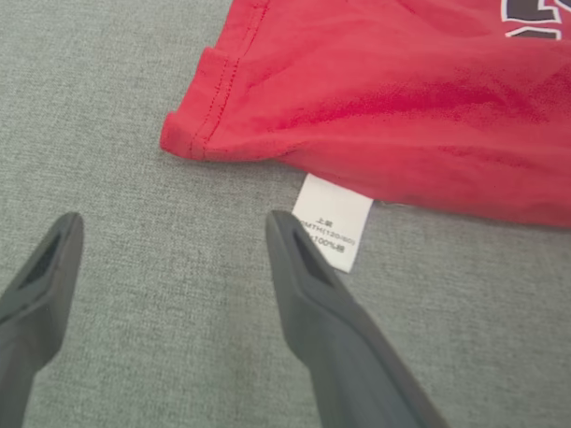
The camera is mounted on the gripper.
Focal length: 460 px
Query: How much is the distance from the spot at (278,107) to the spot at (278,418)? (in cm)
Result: 11.9
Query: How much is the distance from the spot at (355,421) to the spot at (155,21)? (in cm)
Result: 22.6
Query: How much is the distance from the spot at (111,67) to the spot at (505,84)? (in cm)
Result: 17.4
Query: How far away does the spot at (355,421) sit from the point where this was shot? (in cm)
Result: 7.0
